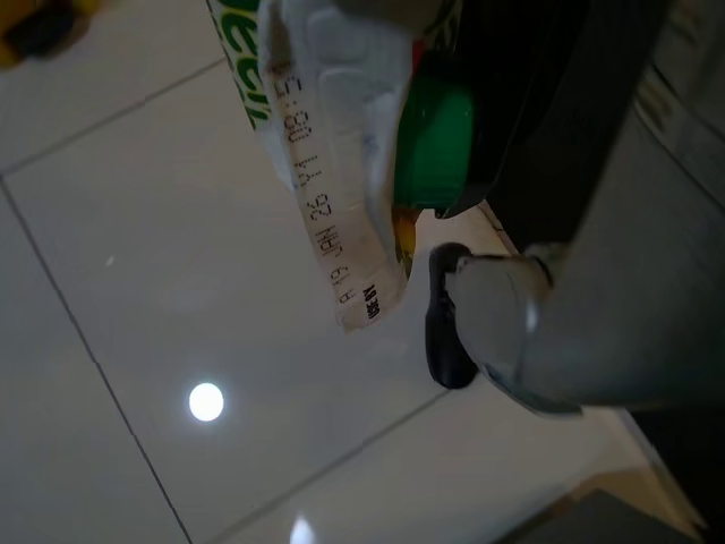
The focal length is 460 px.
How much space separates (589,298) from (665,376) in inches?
1.21

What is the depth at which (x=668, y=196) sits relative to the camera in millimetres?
111

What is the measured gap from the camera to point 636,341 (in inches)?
5.40

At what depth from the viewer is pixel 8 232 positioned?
631 mm

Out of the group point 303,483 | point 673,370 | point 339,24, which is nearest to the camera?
point 339,24

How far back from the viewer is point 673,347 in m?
0.128

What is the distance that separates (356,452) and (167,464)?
0.250m

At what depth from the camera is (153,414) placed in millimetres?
603

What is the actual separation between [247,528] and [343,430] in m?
0.177

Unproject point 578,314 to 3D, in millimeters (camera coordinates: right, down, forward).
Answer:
(74, 16, 158)

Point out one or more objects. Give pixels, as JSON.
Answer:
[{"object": "green cap", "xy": [434, 142]}]

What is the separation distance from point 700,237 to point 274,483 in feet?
1.955

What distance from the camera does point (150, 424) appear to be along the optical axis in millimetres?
603

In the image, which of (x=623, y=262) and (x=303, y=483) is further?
(x=303, y=483)

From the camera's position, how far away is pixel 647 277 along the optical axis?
0.125 metres

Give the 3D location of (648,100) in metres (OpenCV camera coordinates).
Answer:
(0.068, -0.040, 0.109)

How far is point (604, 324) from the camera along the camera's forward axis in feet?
0.479

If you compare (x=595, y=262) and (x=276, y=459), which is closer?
(x=595, y=262)
